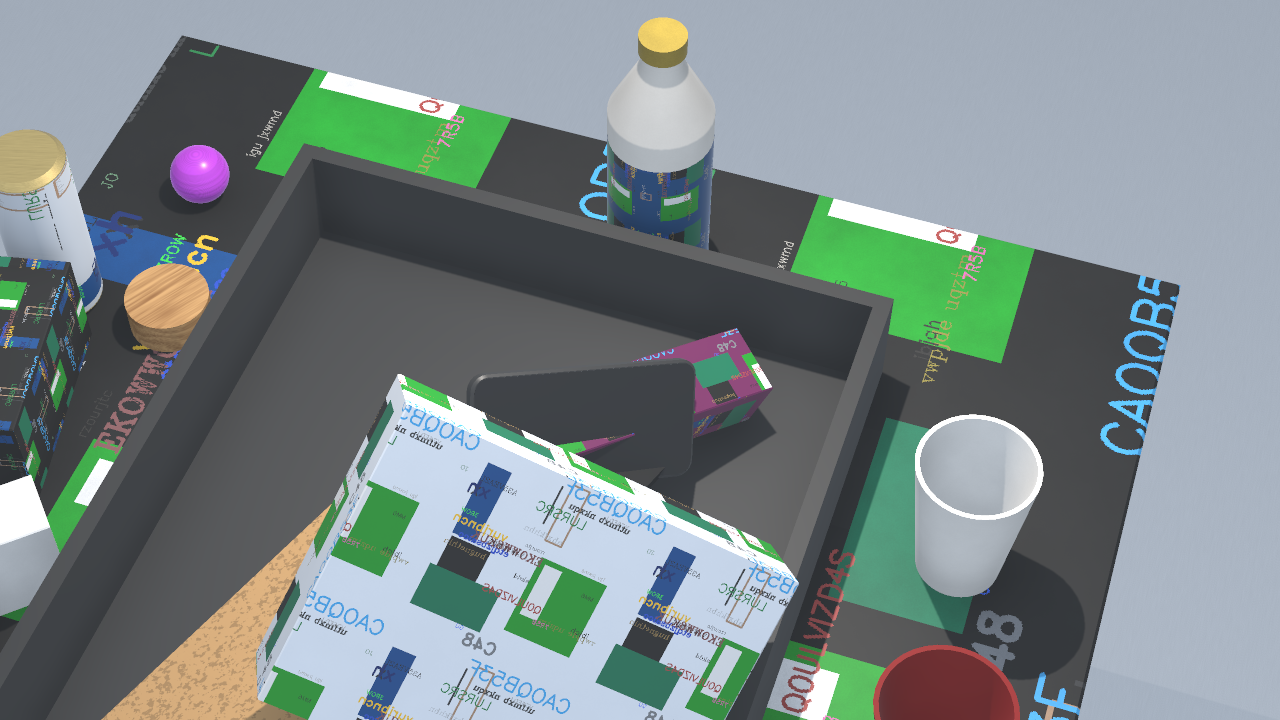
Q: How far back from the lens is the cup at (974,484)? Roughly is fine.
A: about 133 centimetres
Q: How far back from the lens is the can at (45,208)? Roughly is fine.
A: about 136 centimetres
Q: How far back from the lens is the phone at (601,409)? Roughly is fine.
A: about 130 centimetres
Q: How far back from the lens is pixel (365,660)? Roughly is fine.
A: about 111 centimetres
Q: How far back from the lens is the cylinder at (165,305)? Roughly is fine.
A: about 143 centimetres
